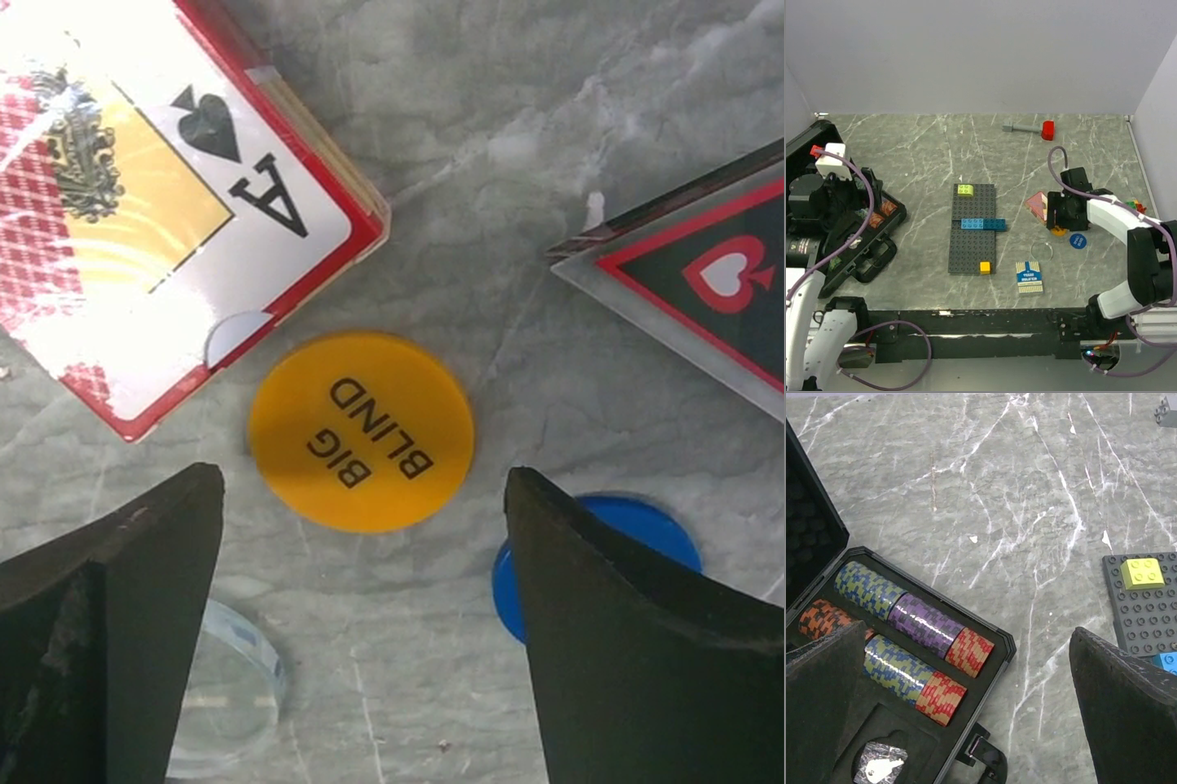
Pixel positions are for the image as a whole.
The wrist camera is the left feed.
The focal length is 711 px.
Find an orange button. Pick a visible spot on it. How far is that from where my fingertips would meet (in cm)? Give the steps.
Where the fingertips would meet: pixel (359, 478), depth ~ 14.9 cm
Orange button: pixel (362, 432), depth ~ 15.2 cm
Forward = object depth - fingertip depth = 15.2 - 14.9 = 0.3 cm
Right of the fingertips ~ 0.0 cm
Down from the fingertips ~ -0.9 cm
Total distance = sqrt(forward**2 + right**2 + down**2) = sqrt(0.3**2 + 0.0**2 + (-0.9)**2) = 0.9 cm
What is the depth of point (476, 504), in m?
0.163
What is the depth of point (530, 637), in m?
0.120
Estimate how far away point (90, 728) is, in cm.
8.4
